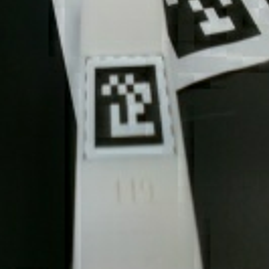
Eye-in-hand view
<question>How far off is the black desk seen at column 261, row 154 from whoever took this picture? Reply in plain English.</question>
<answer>The distance from the camera to the black desk seen at column 261, row 154 is 0.136 m.</answer>
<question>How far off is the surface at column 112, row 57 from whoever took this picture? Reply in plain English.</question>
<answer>The distance from the camera to the surface at column 112, row 57 is 0.104 m.</answer>
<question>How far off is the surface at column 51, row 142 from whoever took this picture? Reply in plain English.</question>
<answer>The distance from the camera to the surface at column 51, row 142 is 0.129 m.</answer>
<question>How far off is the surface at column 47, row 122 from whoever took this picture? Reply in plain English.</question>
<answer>The distance from the camera to the surface at column 47, row 122 is 0.133 m.</answer>
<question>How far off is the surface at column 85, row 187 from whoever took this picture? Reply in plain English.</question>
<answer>The distance from the camera to the surface at column 85, row 187 is 0.084 m.</answer>
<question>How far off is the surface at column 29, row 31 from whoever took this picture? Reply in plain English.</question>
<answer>The distance from the camera to the surface at column 29, row 31 is 0.156 m.</answer>
